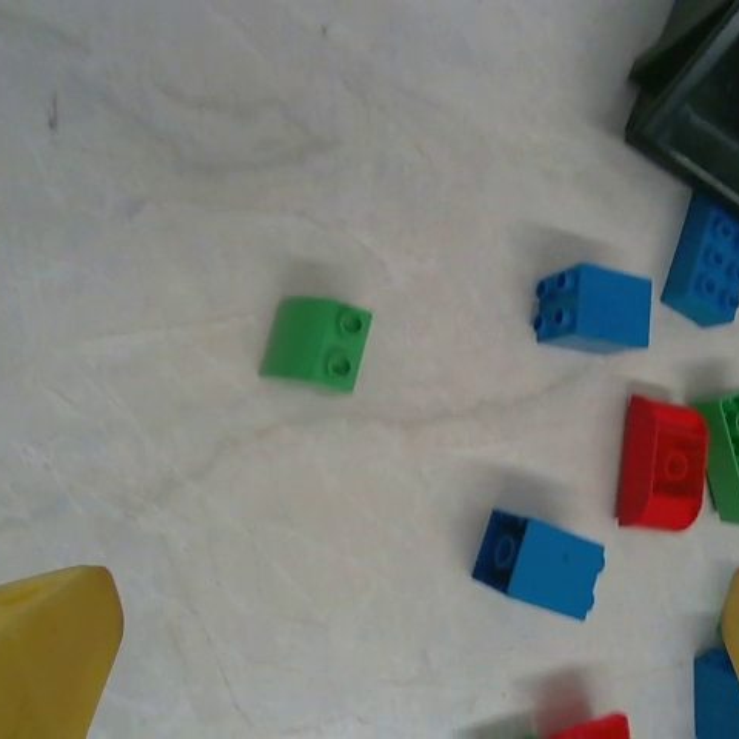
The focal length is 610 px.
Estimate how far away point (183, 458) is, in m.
0.224
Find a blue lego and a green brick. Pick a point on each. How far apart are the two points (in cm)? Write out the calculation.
Blue lego: at (547, 568), depth ≈ 23.9 cm
Green brick: at (319, 334), depth ≈ 21.9 cm
Offset across the image ≈ 12.6 cm
Depth offset = 23.9 - 21.9 = 2.0 cm
Total distance = sqrt(offset across the image^2 + depth offset^2) = sqrt(12.6^2 + 2.0^2) = 12.8 cm
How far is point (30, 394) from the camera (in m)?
0.208
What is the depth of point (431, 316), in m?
0.265
